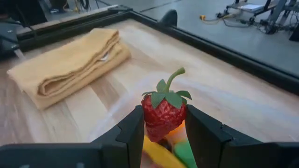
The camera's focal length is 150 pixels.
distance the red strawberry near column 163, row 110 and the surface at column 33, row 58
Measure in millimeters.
~307 millimeters
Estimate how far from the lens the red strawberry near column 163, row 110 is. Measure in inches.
The red strawberry near column 163, row 110 sits about 3.9 inches away.
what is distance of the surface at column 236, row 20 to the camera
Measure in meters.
It's 2.536 meters away.
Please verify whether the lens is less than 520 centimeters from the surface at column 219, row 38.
Yes.
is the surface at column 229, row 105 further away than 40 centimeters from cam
No.
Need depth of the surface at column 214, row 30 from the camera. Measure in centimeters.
Around 231.7 centimeters.
